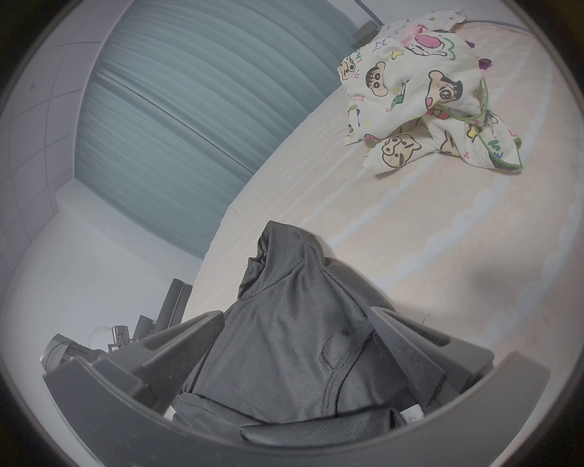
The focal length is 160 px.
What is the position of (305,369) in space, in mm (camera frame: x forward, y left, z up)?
(116, -13, -123)

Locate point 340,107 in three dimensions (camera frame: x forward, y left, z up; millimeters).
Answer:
(470, -181, 466)

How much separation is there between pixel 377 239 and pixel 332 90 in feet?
5.100

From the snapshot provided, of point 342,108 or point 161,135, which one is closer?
point 342,108

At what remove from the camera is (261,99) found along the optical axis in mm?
1058

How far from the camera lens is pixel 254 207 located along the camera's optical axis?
1.896 ft

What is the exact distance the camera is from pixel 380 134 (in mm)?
160

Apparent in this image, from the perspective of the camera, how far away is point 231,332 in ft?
0.777

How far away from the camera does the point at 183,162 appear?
1.329 meters

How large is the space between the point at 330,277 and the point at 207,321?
0.105 m

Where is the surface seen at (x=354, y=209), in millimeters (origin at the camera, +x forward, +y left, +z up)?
(188, -79, 30)

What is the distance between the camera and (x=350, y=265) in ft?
0.504

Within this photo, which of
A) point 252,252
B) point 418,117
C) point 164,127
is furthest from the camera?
point 164,127

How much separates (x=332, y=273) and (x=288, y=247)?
0.114m

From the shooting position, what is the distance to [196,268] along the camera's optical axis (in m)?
2.115

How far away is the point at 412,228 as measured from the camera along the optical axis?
12.0 cm

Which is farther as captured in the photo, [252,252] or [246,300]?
[252,252]

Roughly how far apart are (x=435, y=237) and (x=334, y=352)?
0.415 feet

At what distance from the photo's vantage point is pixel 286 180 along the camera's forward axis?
45.8 centimetres

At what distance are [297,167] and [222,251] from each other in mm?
443

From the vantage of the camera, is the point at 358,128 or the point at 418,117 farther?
the point at 358,128

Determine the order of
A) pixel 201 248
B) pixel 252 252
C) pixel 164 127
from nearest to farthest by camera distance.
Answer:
pixel 252 252, pixel 164 127, pixel 201 248

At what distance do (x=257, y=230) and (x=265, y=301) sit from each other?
0.763 ft
